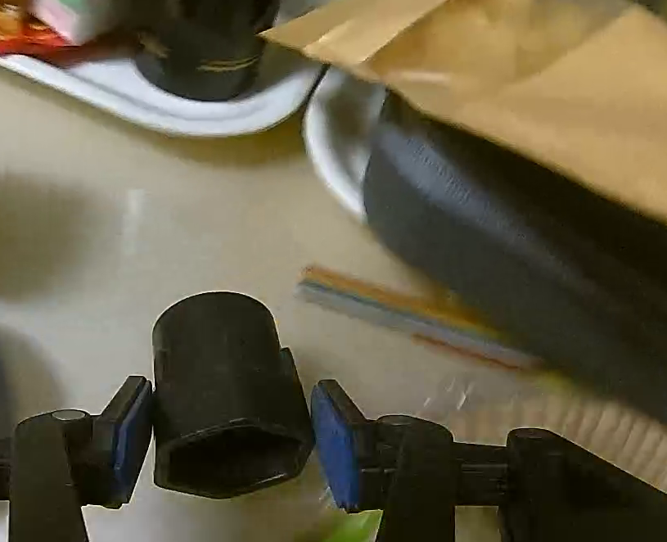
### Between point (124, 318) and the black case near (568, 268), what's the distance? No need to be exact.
15 centimetres.

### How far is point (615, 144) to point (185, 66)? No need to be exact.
19 centimetres.

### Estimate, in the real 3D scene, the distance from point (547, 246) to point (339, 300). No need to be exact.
9 centimetres.

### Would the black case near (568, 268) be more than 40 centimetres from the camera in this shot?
No.

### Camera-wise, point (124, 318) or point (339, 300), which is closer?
Point (124, 318).

